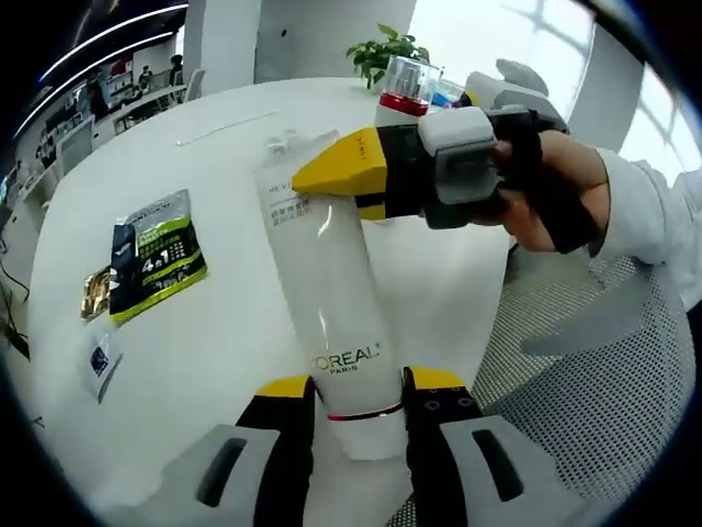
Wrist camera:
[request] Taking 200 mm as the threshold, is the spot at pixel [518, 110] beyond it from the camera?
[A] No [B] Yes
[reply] A
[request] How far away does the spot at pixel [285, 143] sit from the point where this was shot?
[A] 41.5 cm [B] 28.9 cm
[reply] B
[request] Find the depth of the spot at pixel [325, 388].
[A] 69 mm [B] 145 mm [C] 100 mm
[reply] C
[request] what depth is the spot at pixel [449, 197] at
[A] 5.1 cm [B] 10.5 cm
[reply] B
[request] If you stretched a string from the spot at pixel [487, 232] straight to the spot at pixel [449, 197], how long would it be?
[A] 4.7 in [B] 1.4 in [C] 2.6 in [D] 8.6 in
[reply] D
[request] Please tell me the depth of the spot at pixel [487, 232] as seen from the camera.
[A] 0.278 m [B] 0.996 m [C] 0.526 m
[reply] A
